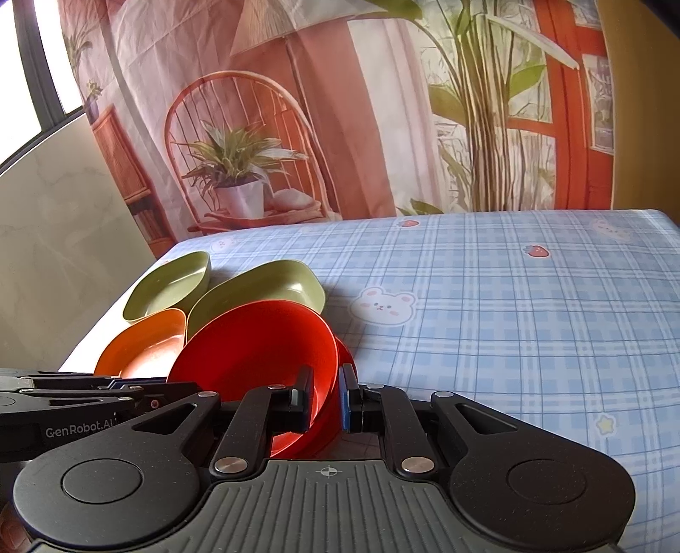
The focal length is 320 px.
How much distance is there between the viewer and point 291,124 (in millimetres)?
521

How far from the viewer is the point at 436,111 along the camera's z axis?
41.6cm

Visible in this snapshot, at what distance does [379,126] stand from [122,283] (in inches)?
42.09

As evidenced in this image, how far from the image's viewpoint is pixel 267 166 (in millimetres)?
603

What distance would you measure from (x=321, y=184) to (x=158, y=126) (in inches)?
17.94

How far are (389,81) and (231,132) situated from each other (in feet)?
1.116

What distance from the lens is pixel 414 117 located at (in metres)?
0.436

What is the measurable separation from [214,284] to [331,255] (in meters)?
0.181

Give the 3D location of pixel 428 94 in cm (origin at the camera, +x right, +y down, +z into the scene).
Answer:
(15.6, -31.3, 40.0)

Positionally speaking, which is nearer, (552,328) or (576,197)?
(552,328)

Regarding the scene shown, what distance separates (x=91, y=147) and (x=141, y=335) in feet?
3.267

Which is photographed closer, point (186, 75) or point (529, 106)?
point (529, 106)

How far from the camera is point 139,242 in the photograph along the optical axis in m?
1.079

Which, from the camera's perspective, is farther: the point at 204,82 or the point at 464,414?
the point at 204,82

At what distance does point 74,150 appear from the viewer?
0.786 meters

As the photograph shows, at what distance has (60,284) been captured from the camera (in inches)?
33.61

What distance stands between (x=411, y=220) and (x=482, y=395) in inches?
11.99

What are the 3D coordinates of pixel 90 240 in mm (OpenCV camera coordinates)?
(-870, -207, 918)

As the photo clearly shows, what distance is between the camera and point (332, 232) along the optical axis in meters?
0.478

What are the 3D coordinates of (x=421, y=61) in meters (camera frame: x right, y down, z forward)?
(0.140, -0.352, 0.364)

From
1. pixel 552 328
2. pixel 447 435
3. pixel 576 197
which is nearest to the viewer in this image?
pixel 447 435

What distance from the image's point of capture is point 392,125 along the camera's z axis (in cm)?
45.9

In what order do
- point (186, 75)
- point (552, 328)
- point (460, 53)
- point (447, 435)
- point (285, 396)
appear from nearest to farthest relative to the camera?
point (447, 435) < point (285, 396) < point (552, 328) < point (460, 53) < point (186, 75)
